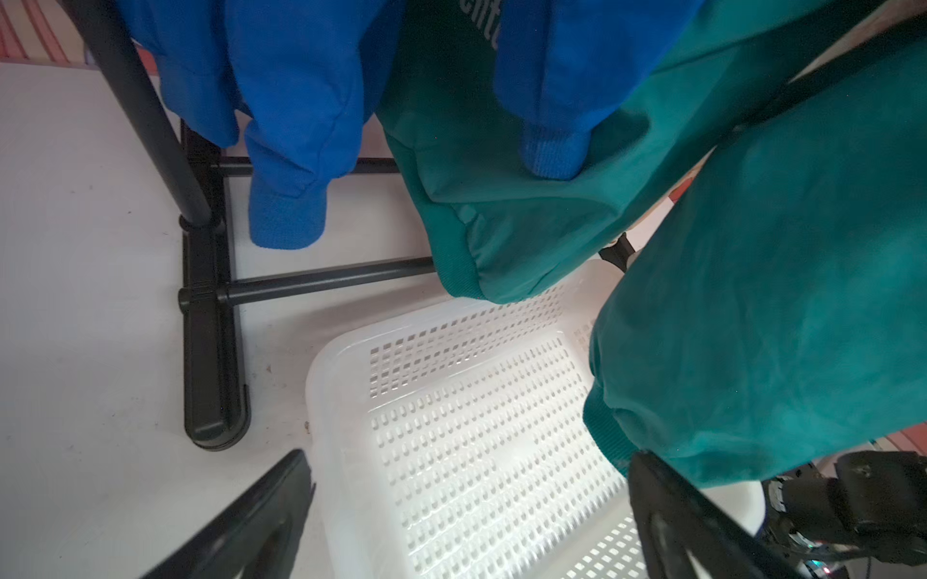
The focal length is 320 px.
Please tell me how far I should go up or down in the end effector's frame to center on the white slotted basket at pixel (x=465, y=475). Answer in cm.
21 down

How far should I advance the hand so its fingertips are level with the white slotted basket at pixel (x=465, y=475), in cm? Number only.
14

